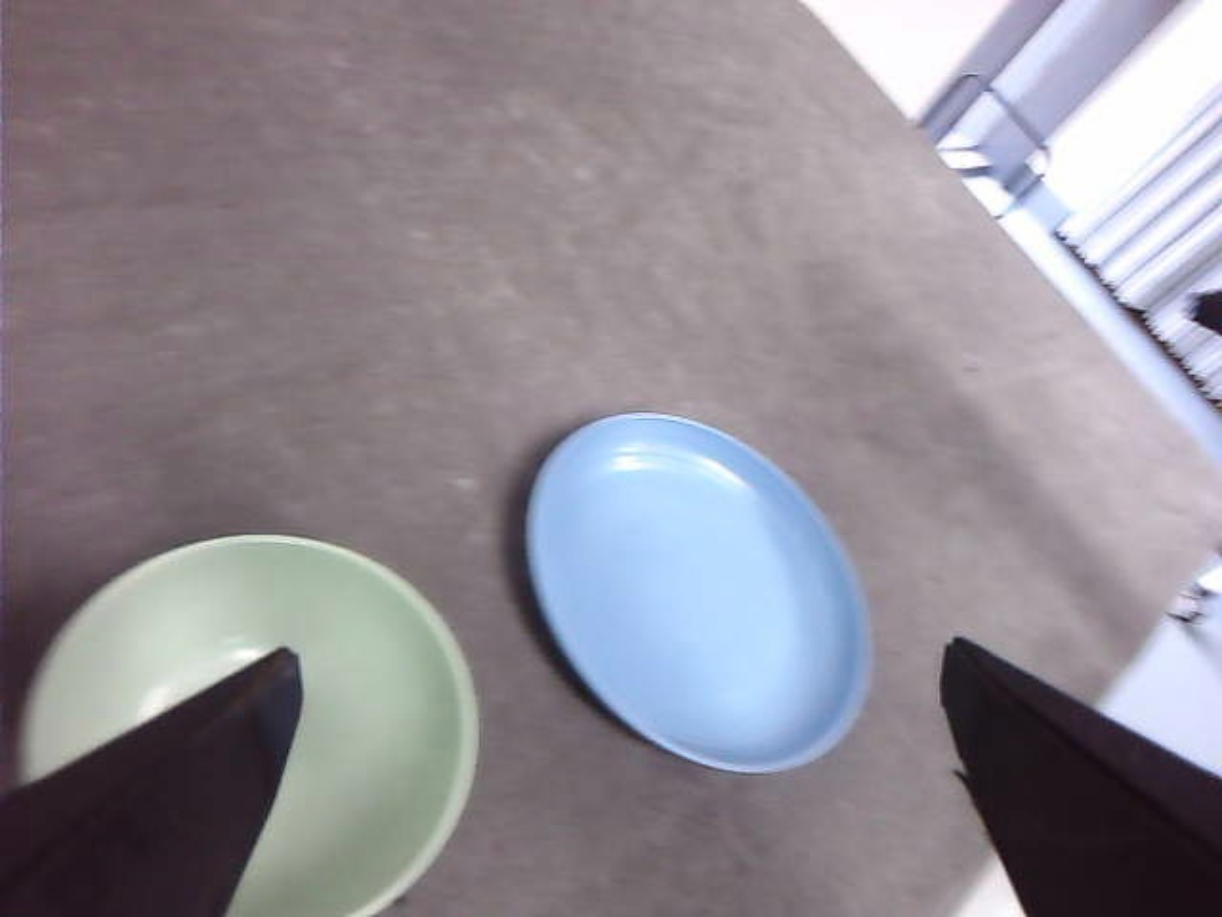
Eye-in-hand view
To push the green bowl near (379, 768) aside, should the gripper travel along the right or left part of the frame? -> Left.
Would the green bowl near (379, 768) appear on the left or right if this photo were shown unmirrored? -> Left.
